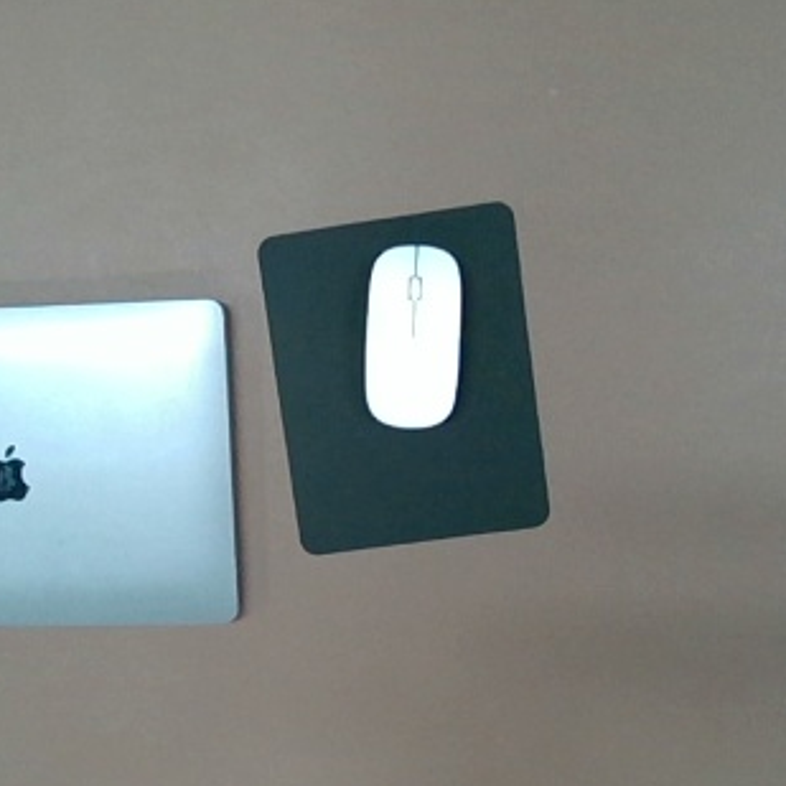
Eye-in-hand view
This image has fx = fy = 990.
The actual length of the mouse near (415, 288) is close to 11.3cm.
Side to side, the width of the mouse near (415, 288) is about 5.8cm.
The mouse near (415, 288) has a depth from the camera of 60.7cm.
